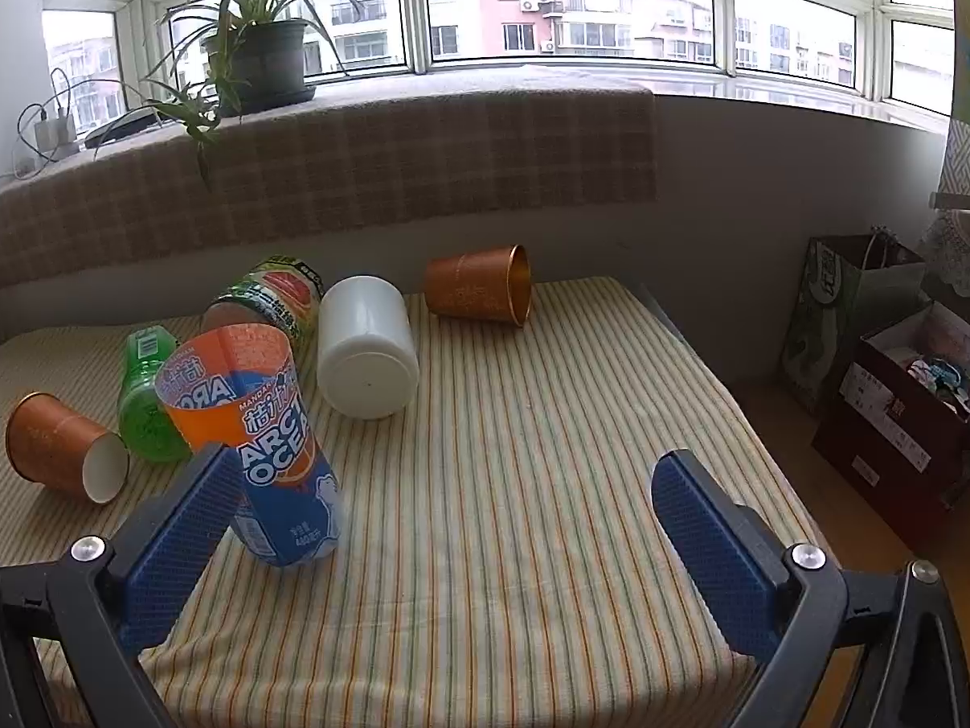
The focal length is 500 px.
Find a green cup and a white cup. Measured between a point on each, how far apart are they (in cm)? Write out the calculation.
Green cup: pixel (146, 399), depth ~ 28.9 cm
White cup: pixel (366, 347), depth ~ 32.2 cm
Offset in the image plane ~ 15.6 cm
Depth offset = 32.2 - 28.9 = 3.3 cm
Total distance = sqrt(offset in the image plane**2 + depth offset**2) = sqrt(15.6**2 + 3.3**2) = 15.9 cm
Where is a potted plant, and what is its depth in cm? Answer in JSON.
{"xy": [263, 59], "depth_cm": 56.8}
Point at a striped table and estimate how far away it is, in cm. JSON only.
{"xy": [521, 547], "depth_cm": 24.7}
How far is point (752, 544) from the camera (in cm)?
6.5
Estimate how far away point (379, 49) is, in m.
1.154
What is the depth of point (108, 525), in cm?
25.4
